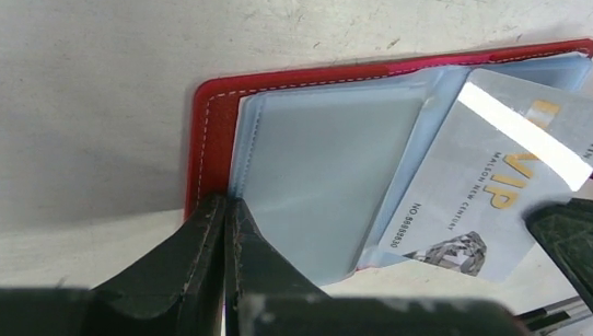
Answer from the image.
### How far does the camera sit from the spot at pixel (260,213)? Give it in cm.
15.6

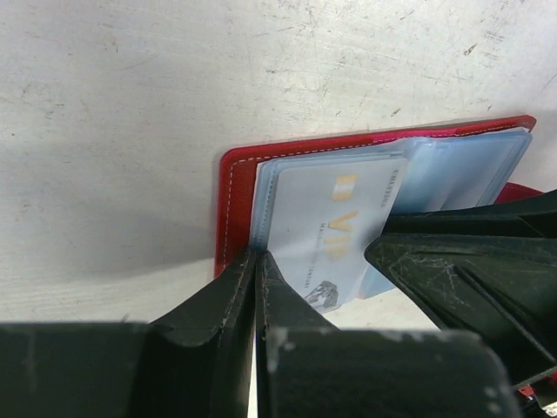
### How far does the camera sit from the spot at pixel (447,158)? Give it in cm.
16.8

